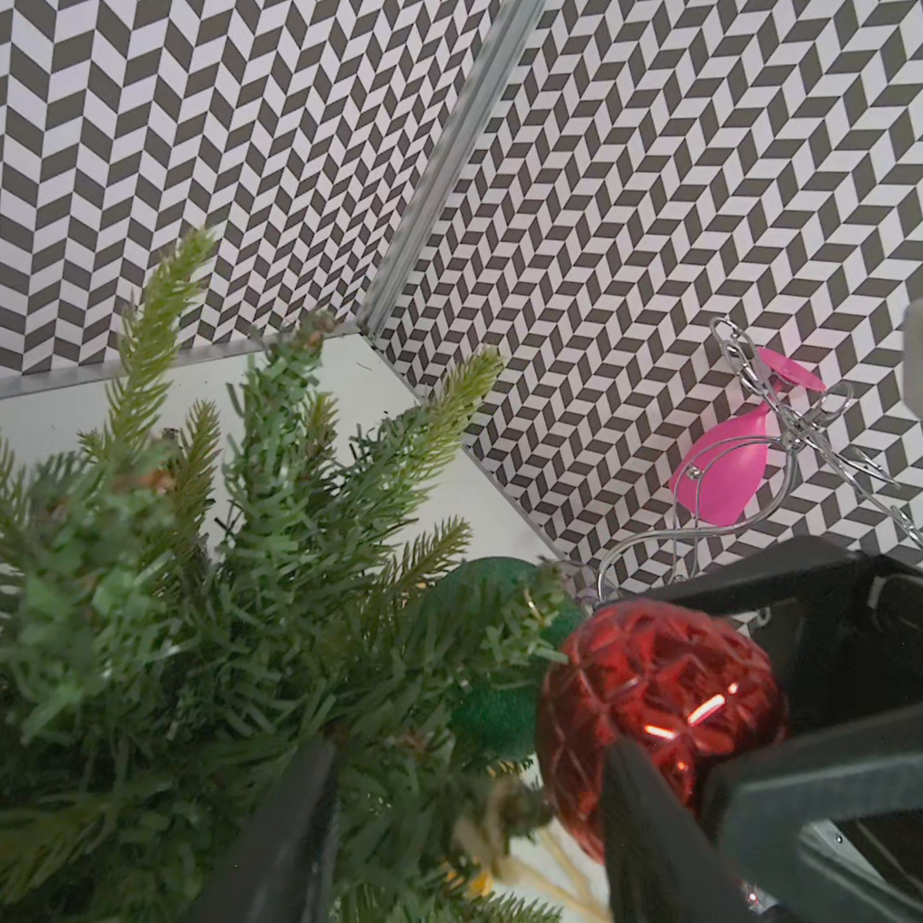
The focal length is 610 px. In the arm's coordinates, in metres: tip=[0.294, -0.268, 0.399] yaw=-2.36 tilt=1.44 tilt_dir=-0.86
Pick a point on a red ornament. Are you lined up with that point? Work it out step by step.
Red ornament: at (665, 678)
Spot straight below the gripper: (361, 829)
Error right in the image ≈ 0.046 m
Error up in the image ≈ 0.021 m
Image right, in the arm's axes = (cos(yaw), sin(yaw)) = (cos(-2.36), sin(-2.36)) = (-0.710, -0.704)
Image up, in the arm's axes = (-sin(yaw), cos(yaw)) = (0.704, -0.710)
Move = error right · image right + error up · image up = 0.046 · (-0.710, -0.704) + 0.021 · (0.704, -0.710) = (-0.018, -0.047) m
Target = tip + move = (0.294, -0.268) + (-0.018, -0.047) = (0.276, -0.315) m
Length of the move = √((-0.018)² + (-0.047)²) = 0.050 m
Lined up (within 0.02 m)? 0.050 ≥ 0.02, so no
